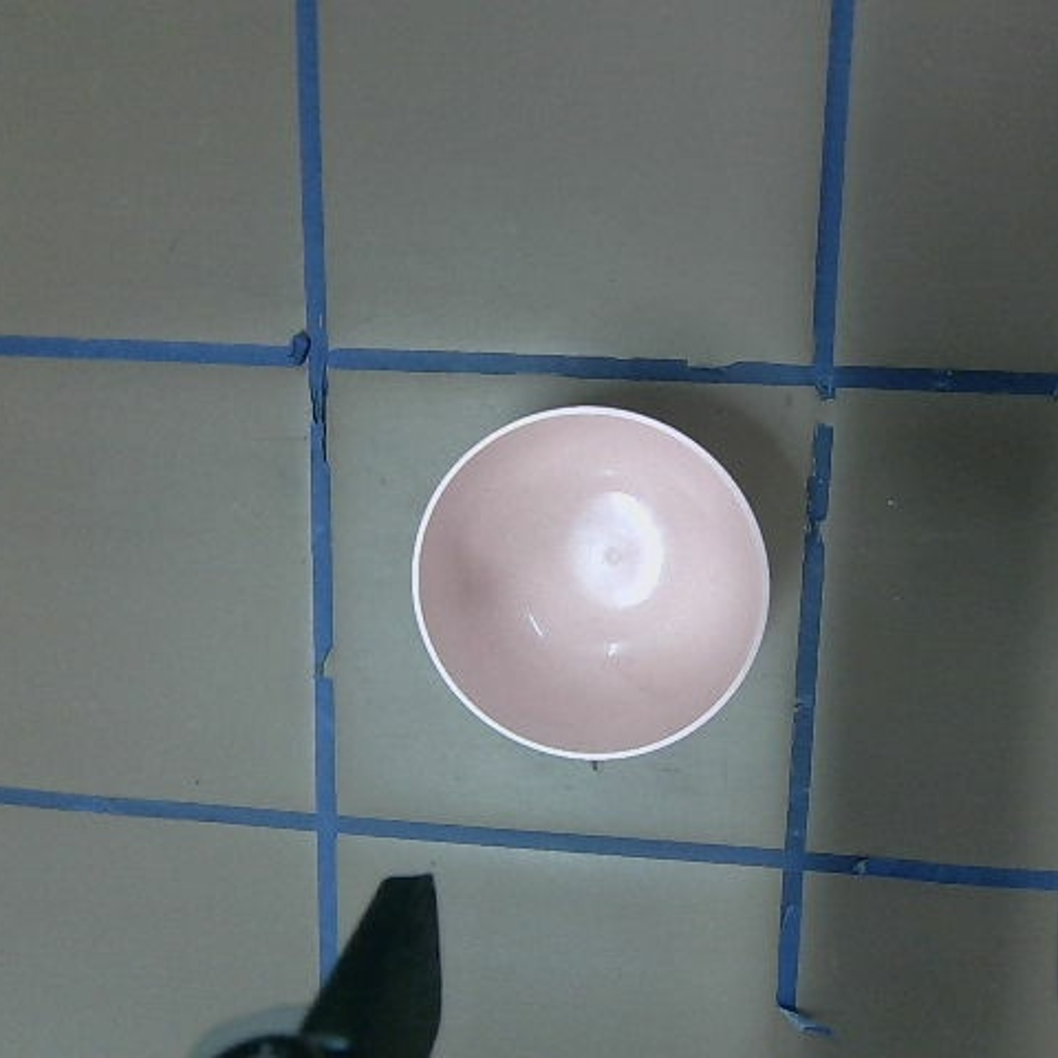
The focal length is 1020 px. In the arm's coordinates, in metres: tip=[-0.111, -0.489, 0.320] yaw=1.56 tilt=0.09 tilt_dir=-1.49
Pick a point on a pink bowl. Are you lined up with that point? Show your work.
Pink bowl: at (591, 567)
Where the gripper would land: (753, 594)
Offset right in the picture ≈ -0.076 m
Offset up in the picture ≈ 0.002 m
Picture right, in the arm's axes = (cos(yaw), sin(yaw)) = (cos(1.56), sin(1.56)) = (0.011, 1.000)
Picture up, in the arm's axes = (-sin(yaw), cos(yaw)) = (-1.000, 0.011)
Move = offset right × picture right + offset up × picture up = -0.076 × (0.011, 1.000) + 0.002 × (-1.000, 0.011) = (-0.003, -0.076) m
New position = tip + move = (-0.111, -0.489) + (-0.003, -0.076) = (-0.114, -0.565) m
Distance to move = √((-0.003)² + (-0.076)²) = 0.076 m
Lined up (within 0.02 m)? 0.076 ≥ 0.02, so no
